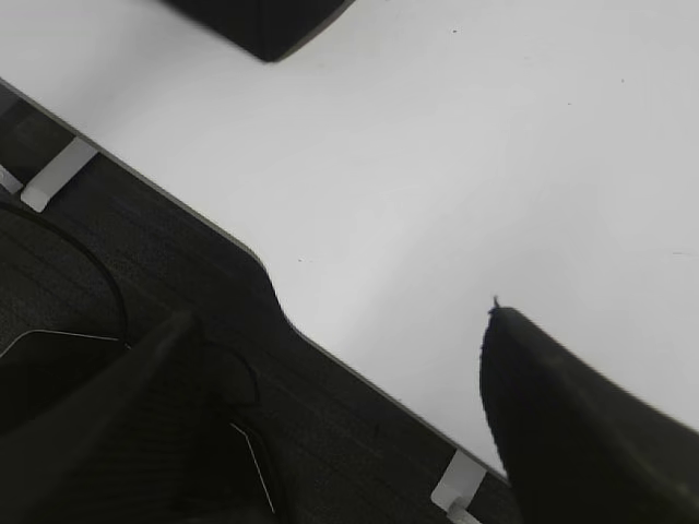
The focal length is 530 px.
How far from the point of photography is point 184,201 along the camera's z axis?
331 millimetres

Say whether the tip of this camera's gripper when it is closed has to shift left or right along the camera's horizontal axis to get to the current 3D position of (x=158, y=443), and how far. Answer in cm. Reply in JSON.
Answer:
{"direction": "left", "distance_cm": 3.2}

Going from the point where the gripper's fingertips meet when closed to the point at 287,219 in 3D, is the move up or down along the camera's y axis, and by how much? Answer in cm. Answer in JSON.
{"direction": "up", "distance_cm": 3.9}

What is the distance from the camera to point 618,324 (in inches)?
12.62

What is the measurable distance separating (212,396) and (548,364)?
37.81 inches

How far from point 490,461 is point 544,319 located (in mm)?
87

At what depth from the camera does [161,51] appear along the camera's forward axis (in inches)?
14.44

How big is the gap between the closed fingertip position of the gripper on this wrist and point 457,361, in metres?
0.202

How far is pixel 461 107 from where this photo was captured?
366 millimetres

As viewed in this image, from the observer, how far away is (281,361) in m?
1.006

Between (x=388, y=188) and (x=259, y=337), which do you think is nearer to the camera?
(x=388, y=188)

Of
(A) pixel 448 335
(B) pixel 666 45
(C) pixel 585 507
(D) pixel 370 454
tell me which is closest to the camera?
(C) pixel 585 507

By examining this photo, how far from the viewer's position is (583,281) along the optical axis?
1.077 ft

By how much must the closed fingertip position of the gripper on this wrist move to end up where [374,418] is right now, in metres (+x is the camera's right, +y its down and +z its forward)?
(0.042, 0.296, 0.858)

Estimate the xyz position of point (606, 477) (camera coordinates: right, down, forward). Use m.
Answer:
(0.033, 0.031, 0.070)

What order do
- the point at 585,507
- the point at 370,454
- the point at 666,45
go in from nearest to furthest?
1. the point at 585,507
2. the point at 666,45
3. the point at 370,454

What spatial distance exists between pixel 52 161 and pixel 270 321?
1.843 ft

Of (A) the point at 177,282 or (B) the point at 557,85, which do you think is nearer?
(B) the point at 557,85

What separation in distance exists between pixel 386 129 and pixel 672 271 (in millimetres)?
199

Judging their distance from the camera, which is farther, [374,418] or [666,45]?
[374,418]

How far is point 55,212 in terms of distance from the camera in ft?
3.577

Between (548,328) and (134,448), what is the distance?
279 mm

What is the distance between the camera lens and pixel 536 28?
39.5cm

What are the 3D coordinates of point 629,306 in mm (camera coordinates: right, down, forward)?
(167, 38, 324)

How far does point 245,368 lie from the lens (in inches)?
39.42

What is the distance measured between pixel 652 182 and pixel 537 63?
113 mm

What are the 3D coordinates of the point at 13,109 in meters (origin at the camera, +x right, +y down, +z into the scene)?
(-0.733, -0.287, 1.171)
